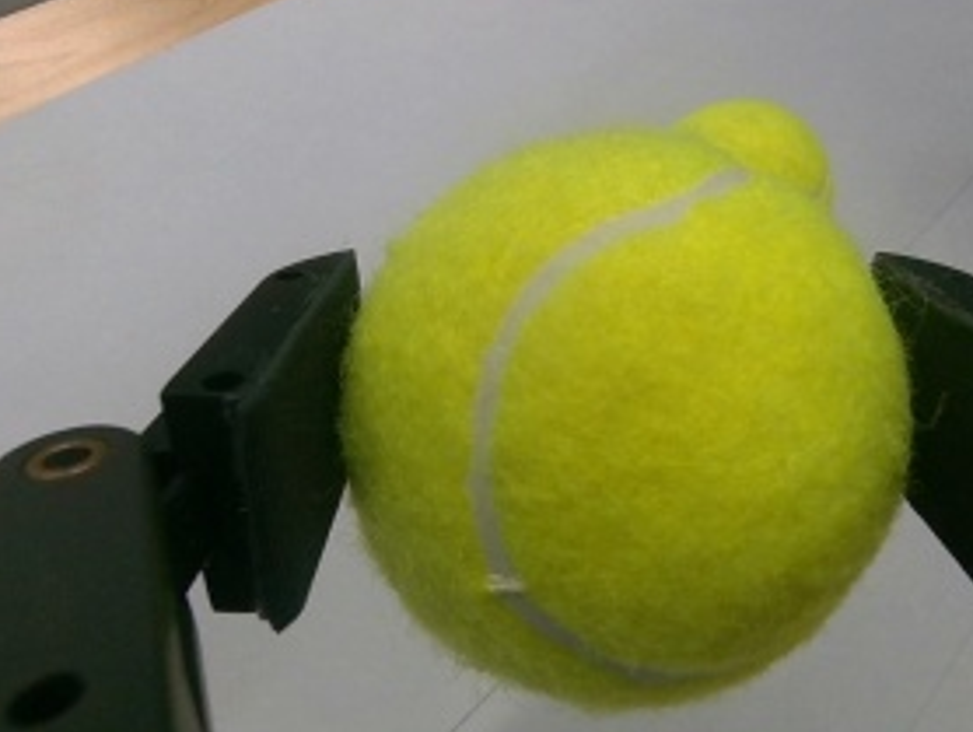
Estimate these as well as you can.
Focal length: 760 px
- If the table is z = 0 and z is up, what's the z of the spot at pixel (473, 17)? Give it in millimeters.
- It's 0 millimetres up.
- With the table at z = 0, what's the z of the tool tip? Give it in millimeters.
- The drop is 135 millimetres.
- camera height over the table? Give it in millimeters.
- It's 222 millimetres up.
